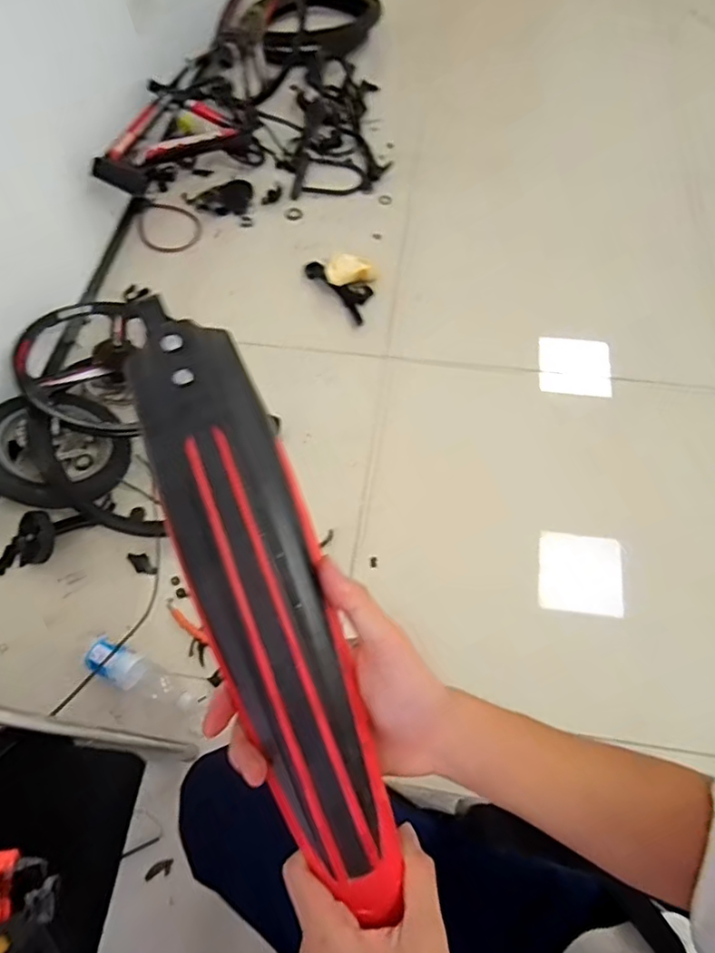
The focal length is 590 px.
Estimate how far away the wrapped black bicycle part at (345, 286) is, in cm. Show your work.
Edge pixels: (304, 266), (364, 322)
True size ~ 21.3 cm
Size in pixels = sqrt((364 - 304)**2 + (322 - 266)**2) = 82 px
Depth = focal length * true size / size in pixels = 590 * 21.3 / 82 = 153.3 cm
